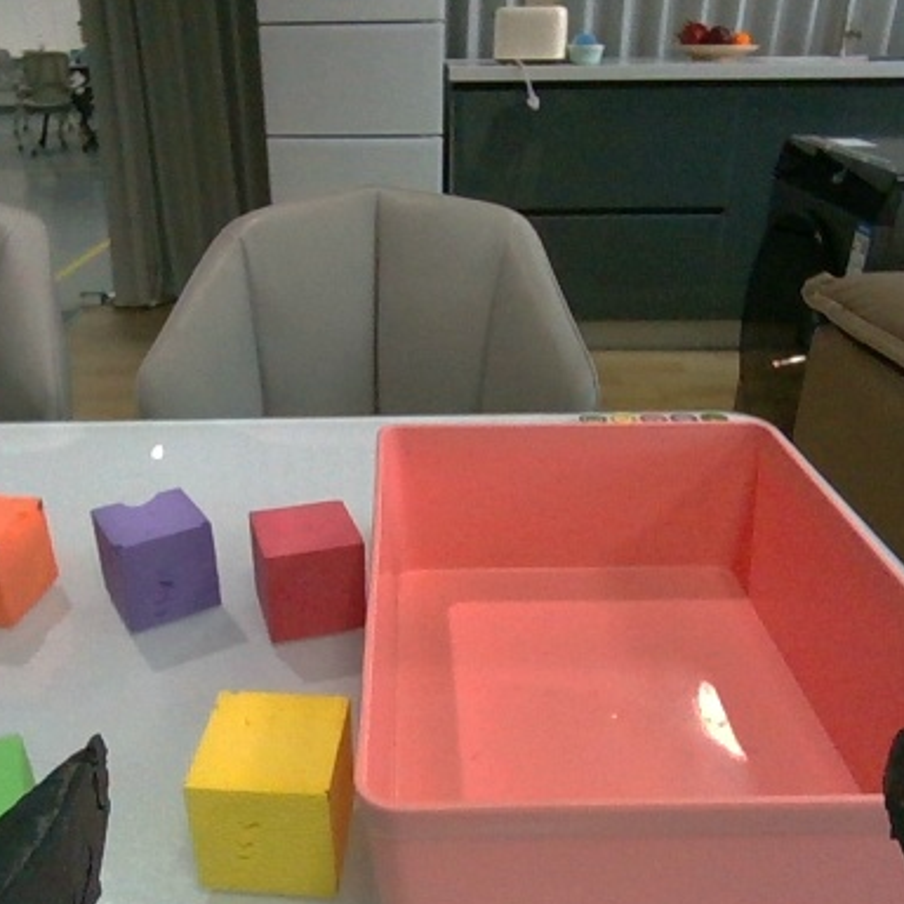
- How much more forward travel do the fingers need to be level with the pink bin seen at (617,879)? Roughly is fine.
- 0.15 m
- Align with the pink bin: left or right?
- right
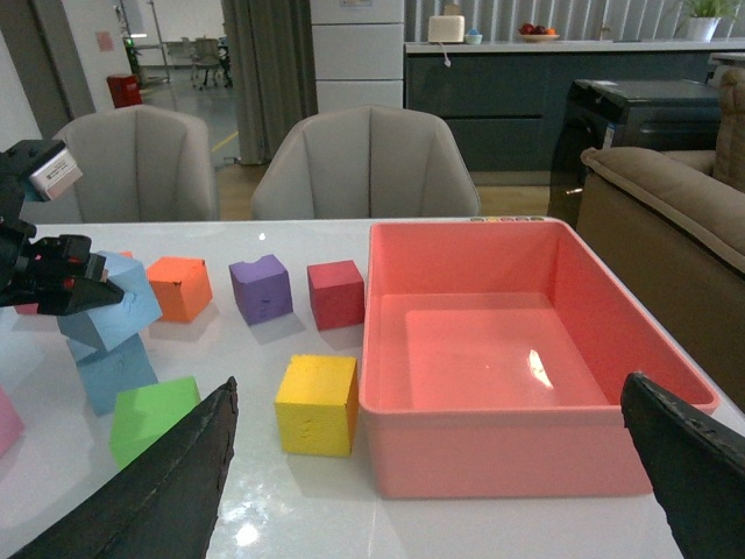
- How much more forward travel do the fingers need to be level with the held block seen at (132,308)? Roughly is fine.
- 0.28 m
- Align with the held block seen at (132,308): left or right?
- left
